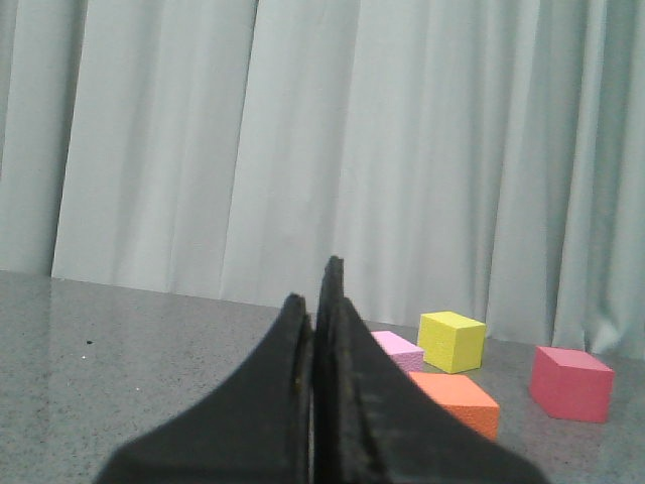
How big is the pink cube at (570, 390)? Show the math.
Physical span ≈ 8.0 cm
Edge pixels: (566, 419), (577, 350)
Span in the image = √((577 - 566)² + (419 - 350)²) = 70 px
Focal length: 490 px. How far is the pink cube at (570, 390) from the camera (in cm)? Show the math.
Distance = focal length · physical span / span in the image = 490 · 8.0 / 70 = 56.0 cm
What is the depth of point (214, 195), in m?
0.824
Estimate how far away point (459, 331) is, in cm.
63.0
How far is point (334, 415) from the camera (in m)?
0.082
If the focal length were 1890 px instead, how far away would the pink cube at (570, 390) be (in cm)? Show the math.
Distance = focal length · physical span / span in the image = 1890 · 8.0 / 70 = 216.0 cm
